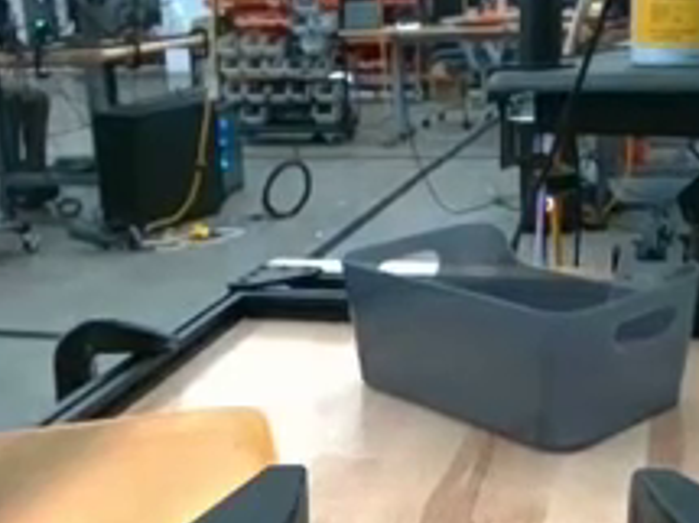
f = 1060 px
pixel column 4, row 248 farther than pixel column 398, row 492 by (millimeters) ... 3390
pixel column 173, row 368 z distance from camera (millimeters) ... 750
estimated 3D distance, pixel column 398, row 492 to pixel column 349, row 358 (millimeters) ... 197
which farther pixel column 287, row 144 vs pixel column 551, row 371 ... pixel column 287, row 144
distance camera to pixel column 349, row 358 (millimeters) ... 725
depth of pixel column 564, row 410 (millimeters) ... 580
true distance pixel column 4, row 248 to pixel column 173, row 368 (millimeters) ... 3379
